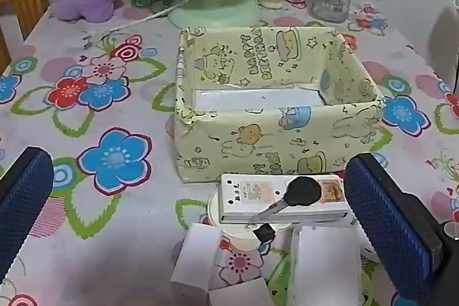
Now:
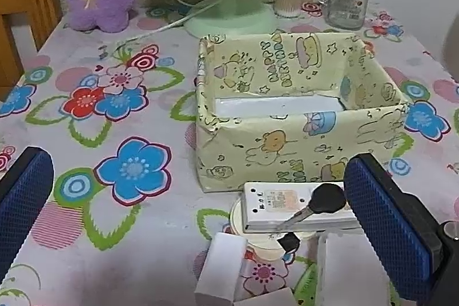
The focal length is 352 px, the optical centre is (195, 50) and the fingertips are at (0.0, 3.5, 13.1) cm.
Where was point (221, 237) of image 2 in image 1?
[197, 227]
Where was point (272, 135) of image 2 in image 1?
[247, 128]
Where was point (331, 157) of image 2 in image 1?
[307, 151]
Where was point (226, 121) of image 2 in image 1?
[202, 115]
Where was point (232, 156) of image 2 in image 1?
[209, 148]
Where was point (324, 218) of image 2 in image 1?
[299, 211]
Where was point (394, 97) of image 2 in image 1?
[371, 93]
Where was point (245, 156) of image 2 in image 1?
[221, 148]
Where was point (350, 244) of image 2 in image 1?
[324, 236]
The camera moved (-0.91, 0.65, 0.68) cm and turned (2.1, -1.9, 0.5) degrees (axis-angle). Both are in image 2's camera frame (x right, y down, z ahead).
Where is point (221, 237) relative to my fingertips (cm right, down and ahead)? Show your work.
Same point in image 1: (197, 227)
Lens distortion: too large to triangulate
Depth by eye ≈ 24.3 cm
Right of the camera ≈ 2.0 cm
Down from the camera ≈ 14.4 cm
Offset = (right, down, depth) - fingertips = (2.0, 14.4, 24.3) - (0.0, 3.5, 13.1) = (2.0, 10.9, 11.2) cm
Between the fingers? no
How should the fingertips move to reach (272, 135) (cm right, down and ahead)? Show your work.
Same point in image 1: (247, 128)
Lens distortion: too large to triangulate
Depth by eye ≈ 27.8 cm
Right of the camera ≈ 6.2 cm
Down from the camera ≈ 7.0 cm
Offset = (right, down, depth) - fingertips = (6.2, 7.0, 27.8) - (0.0, 3.5, 13.1) = (6.2, 3.5, 14.7) cm
Between the fingers? no
